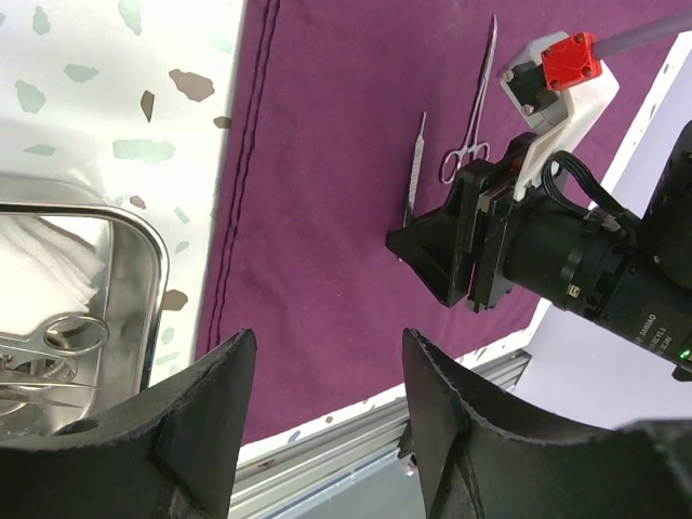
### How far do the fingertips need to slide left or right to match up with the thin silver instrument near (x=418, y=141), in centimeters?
right: 5.7 centimeters

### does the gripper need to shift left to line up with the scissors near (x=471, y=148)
no

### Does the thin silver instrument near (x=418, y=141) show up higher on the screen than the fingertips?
yes

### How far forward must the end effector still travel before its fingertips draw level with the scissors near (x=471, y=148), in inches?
about 8.8 inches

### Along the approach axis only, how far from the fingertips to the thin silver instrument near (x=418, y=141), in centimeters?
about 18.7 centimeters

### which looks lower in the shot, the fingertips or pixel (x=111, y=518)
pixel (x=111, y=518)

